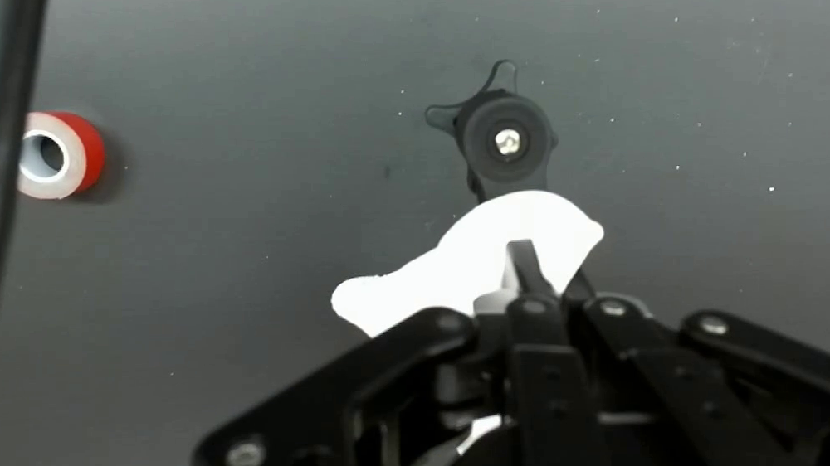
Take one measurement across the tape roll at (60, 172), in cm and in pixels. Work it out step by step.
Real size ≈ 5.2 cm
Edge pixels: (60, 198), (64, 112)
Apparent size = √((64 − 60)² + (198 − 112)²) = 86 px
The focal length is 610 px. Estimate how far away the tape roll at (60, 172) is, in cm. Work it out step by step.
Distance from the camera = focal length × real size / apparent size = 610 × 5.2 / 86 = 36.9 cm
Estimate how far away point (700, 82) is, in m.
0.395
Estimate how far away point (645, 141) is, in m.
0.403
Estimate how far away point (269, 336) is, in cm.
42.3
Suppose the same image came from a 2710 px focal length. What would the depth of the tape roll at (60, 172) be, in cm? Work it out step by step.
Distance from the camera = focal length × real size / apparent size = 2710 × 5.2 / 86 = 163.9 cm
